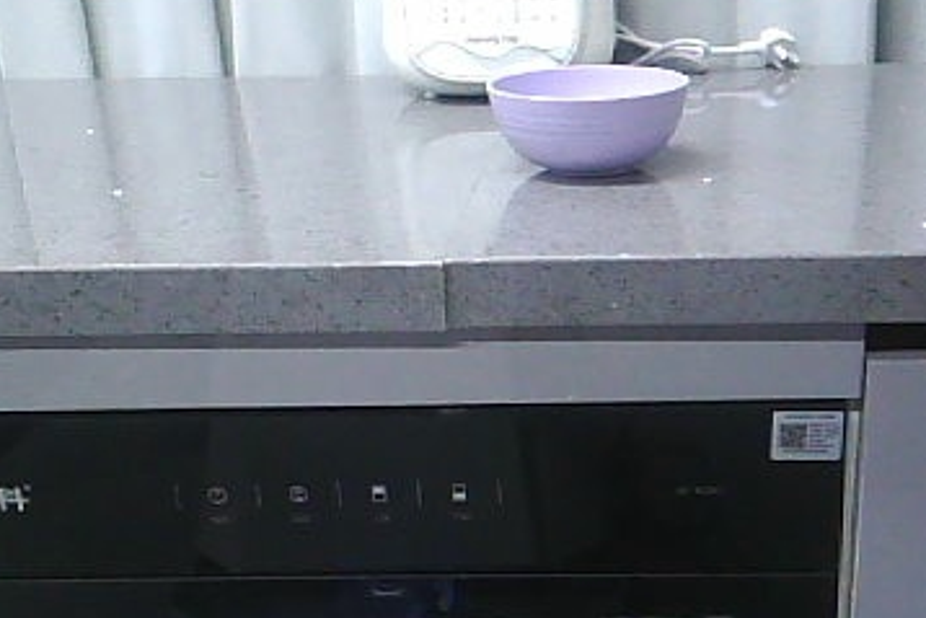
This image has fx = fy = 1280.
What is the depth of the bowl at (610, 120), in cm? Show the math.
True span ~ 11.7 cm
Edge pixels: (497, 120), (678, 120)
Apparent span = 678 - 497 = 181 px
Depth = focal length * true span / apparent span = 1280 * 11.7 / 181 = 82.7 cm
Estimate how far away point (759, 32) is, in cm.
125.8
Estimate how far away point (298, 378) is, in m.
0.72
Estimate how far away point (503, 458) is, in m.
0.74
